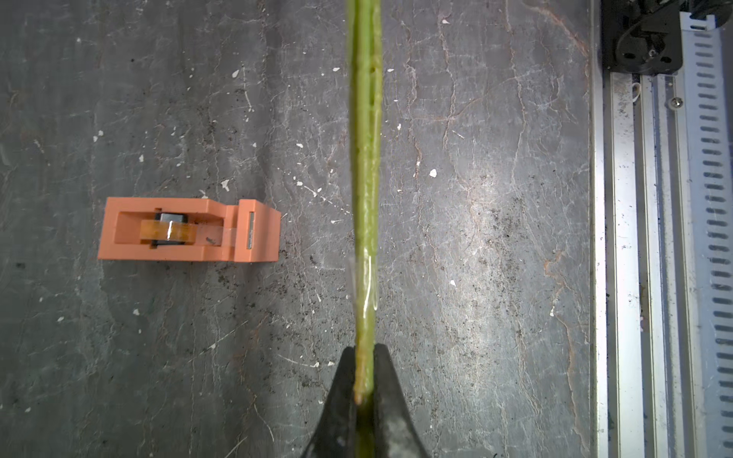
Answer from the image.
(1) Compute the depth of pixel (149,299) in camera coordinates.
Solution: 23.6 centimetres
(2) What is the direct line distance between pixel (646,436) and the orange tape dispenser near (186,230)?
Solution: 40.5 centimetres
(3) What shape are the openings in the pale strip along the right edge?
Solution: Short, narrow slots
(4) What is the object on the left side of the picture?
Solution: An orange tape dispenser
(5) How far does the camera sit from pixel (64,153)?
Solution: 25.7 centimetres
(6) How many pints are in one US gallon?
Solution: Eight pints
(7) What is the distance between the camera and the orange tape dispenser near (186,230)?
Solution: 19.0 centimetres
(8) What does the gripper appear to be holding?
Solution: A long, thin green stalk-like object
